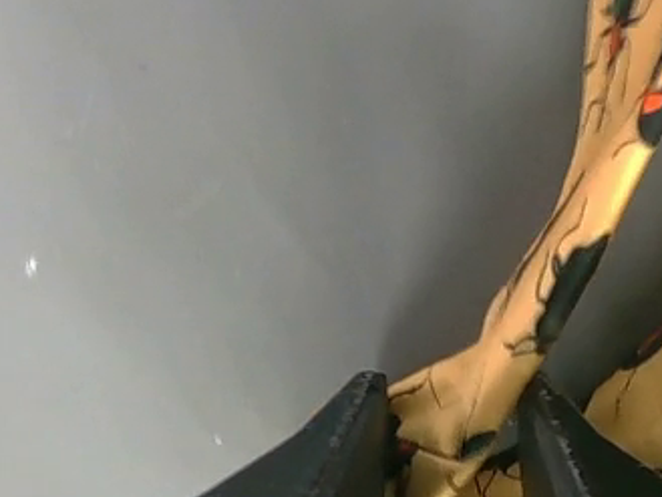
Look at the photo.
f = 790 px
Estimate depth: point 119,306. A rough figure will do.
Point 119,306 appears at a camera distance of 17 cm.
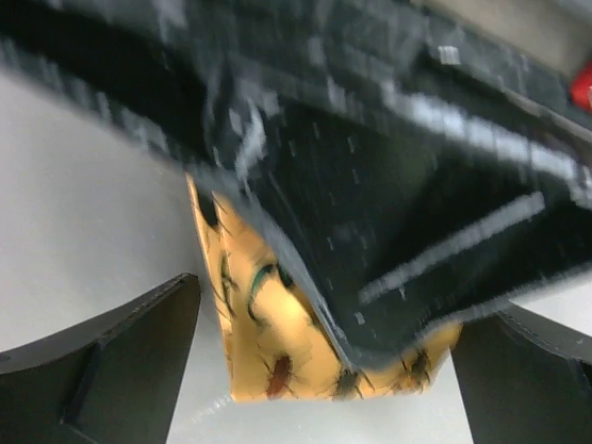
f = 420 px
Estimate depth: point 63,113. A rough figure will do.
Point 63,113 appears at a camera distance of 15 cm.
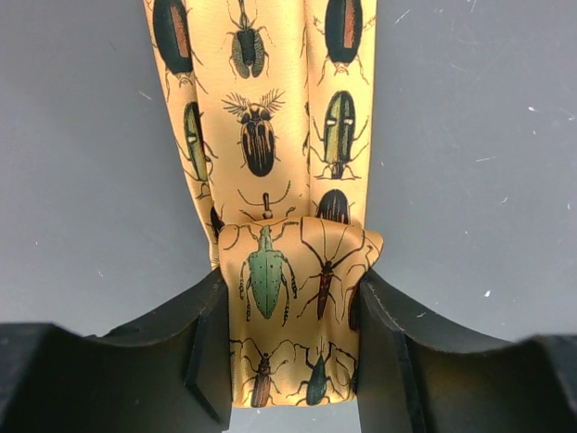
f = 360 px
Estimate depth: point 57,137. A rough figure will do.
Point 57,137 appears at a camera distance of 13 cm.
